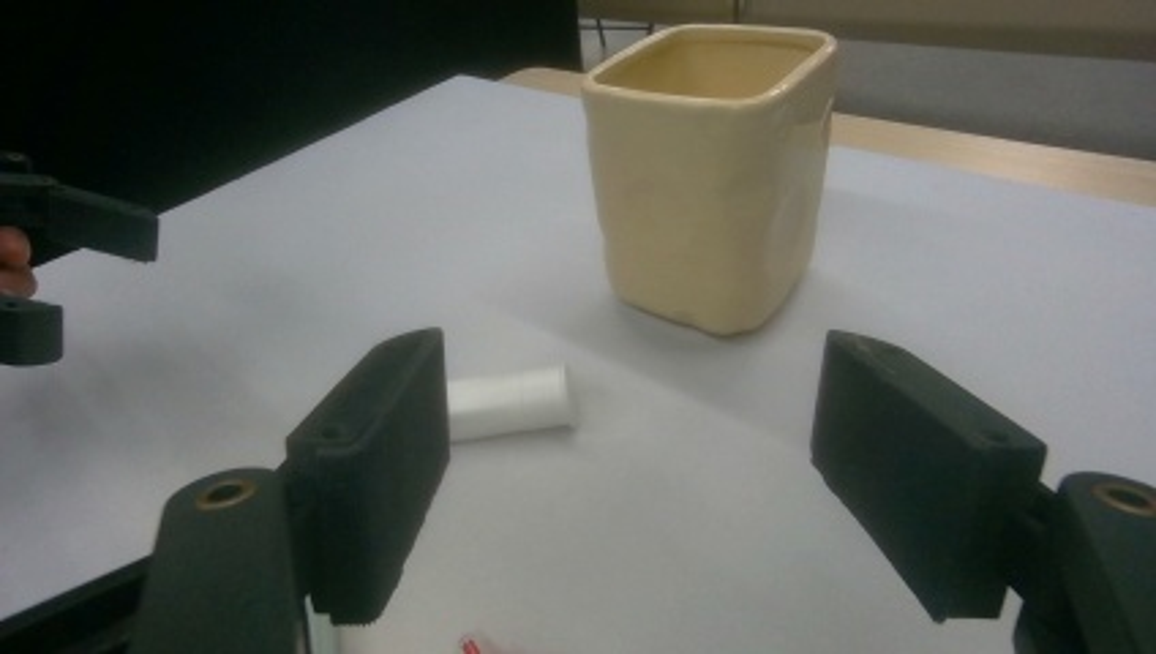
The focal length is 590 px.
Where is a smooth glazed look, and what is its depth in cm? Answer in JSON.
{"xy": [712, 175], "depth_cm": 21.4}
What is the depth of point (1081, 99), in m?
1.83
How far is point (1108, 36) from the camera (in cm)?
120.8
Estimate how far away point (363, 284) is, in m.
0.35
